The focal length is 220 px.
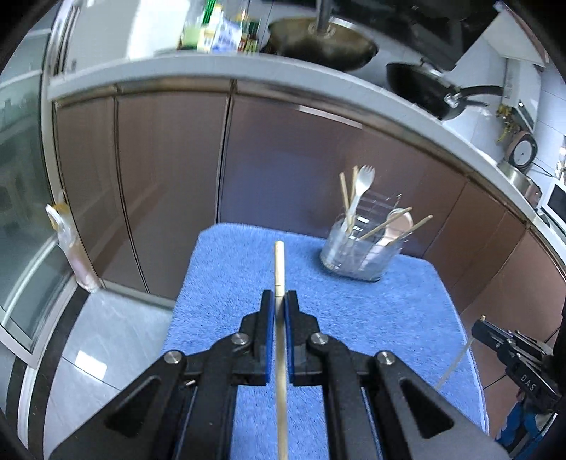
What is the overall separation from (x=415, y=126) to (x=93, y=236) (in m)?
0.891

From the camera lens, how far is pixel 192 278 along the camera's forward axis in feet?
1.087

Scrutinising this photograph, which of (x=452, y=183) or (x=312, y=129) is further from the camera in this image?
(x=452, y=183)

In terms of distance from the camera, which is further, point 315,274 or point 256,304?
point 315,274

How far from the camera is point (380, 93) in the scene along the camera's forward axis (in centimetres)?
28.3

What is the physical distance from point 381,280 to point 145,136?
57.1 cm

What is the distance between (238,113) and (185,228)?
29.3 cm

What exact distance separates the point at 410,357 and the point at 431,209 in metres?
0.349

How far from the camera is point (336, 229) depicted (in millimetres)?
371

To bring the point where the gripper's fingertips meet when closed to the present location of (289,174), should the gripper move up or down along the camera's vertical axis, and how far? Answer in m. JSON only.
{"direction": "up", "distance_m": 0.155}

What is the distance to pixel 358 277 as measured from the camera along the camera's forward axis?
39.9cm

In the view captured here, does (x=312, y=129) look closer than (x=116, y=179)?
Yes

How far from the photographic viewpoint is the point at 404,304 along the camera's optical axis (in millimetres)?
376

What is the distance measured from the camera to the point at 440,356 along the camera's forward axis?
28.1cm

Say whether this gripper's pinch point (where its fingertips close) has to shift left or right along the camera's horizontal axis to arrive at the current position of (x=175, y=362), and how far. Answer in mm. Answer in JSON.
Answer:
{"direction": "left", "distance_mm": 34}

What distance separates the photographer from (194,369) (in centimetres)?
6.0

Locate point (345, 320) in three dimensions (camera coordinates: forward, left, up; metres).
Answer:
(0.327, -0.107, -0.134)

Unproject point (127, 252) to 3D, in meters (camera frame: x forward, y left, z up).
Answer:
(0.536, 0.460, -0.044)

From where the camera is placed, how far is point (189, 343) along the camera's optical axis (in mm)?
246

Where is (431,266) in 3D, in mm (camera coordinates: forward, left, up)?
(497, -424, -79)

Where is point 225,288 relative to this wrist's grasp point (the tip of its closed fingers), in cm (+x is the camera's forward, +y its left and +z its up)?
(20.0, 8.6, -4.6)

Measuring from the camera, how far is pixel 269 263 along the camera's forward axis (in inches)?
15.53

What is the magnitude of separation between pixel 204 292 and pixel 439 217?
563mm

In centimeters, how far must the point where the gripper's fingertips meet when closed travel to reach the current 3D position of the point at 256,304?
20.6

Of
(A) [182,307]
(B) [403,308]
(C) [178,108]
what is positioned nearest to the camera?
(A) [182,307]

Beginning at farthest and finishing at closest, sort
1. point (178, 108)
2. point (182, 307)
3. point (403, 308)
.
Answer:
point (403, 308) → point (178, 108) → point (182, 307)

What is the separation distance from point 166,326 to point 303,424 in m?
0.670
